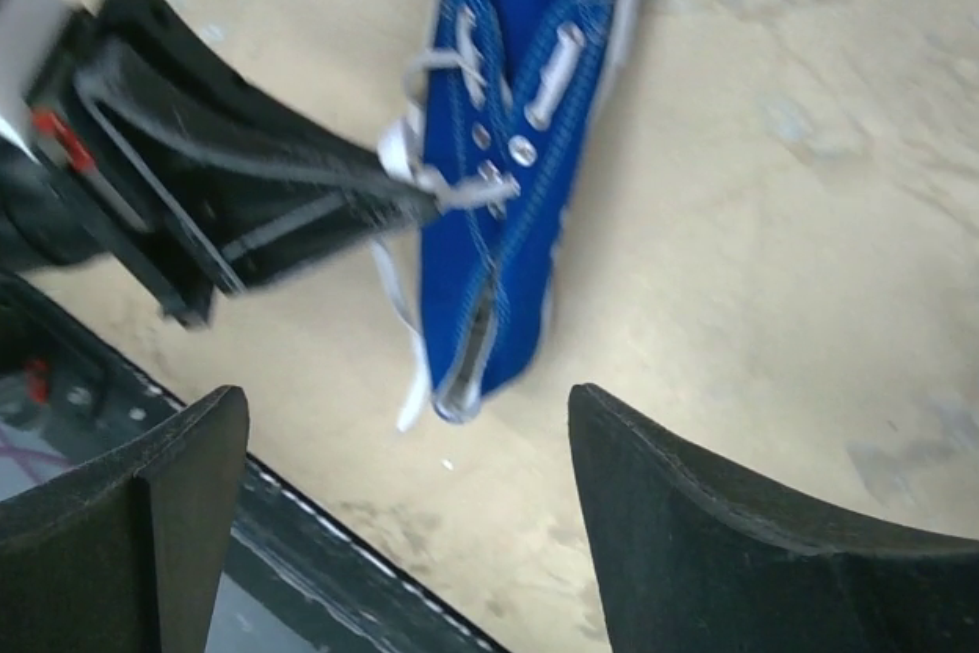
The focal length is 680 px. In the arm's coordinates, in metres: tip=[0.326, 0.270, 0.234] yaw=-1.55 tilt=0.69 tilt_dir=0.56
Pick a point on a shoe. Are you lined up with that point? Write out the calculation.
Shoe: at (509, 85)
Going straight down, the gripper lands at: (582, 227)
Gap right in the image ≈ -0.030 m
Gap up in the image ≈ 0.068 m
Image right, in the arm's axes = (cos(yaw), sin(yaw)) = (cos(-1.55), sin(-1.55)) = (0.021, -1.000)
Image up, in the arm's axes = (-sin(yaw), cos(yaw)) = (1.000, 0.021)
Move = gap right × image right + gap up × image up = -0.030 × (0.021, -1.000) + 0.068 × (1.000, 0.021) = (0.067, 0.031) m
New position = tip + move = (0.326, 0.270) + (0.067, 0.031) = (0.393, 0.301) m
Distance to move = √(0.067² + 0.031²) = 0.074 m
Lined up (within 0.02 m)? 0.074 ≥ 0.02, so no
